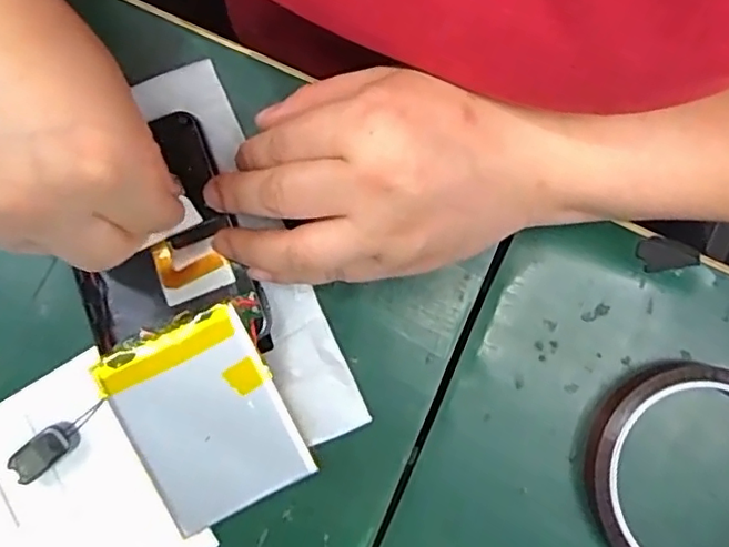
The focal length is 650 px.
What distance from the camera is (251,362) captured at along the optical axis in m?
0.270

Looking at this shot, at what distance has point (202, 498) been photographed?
28.0 centimetres

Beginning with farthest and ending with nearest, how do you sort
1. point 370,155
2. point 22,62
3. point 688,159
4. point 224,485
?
point 224,485, point 688,159, point 370,155, point 22,62

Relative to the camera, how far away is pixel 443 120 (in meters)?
0.231

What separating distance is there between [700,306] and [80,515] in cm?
28.1

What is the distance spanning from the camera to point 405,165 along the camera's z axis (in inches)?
8.86

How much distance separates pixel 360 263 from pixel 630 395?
129 millimetres

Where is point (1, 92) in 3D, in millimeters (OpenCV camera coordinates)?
(-106, -53, 186)

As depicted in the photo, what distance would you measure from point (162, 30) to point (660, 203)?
0.237 meters

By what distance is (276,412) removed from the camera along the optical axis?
0.274m

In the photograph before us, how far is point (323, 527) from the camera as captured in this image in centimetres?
28.7

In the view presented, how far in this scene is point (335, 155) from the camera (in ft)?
0.766

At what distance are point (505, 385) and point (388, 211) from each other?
0.106 m

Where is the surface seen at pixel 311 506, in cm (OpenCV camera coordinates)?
(-2.2, 9.7, 28.8)

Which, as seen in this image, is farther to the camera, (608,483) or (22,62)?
(608,483)

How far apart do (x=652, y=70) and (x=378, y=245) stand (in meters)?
0.110

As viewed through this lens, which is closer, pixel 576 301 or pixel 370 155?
pixel 370 155

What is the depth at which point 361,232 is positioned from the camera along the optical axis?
237 mm

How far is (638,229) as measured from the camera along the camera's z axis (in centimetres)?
29.5

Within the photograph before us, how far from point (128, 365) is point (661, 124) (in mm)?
232

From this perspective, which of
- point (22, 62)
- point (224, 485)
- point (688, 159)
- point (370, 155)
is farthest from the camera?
point (224, 485)

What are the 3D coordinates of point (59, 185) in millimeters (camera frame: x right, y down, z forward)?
(-90, -26, 192)
